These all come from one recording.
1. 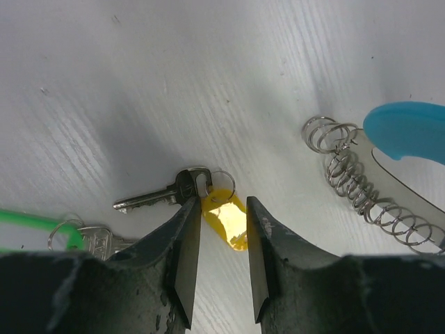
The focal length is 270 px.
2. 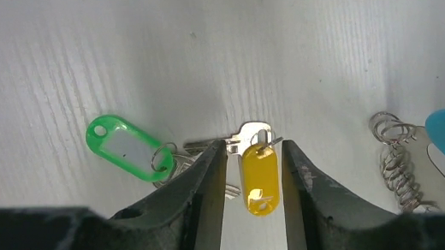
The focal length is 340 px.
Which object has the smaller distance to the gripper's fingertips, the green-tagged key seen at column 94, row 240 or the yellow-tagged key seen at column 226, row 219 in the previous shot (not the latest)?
yellow-tagged key
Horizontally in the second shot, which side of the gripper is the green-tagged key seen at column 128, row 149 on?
left
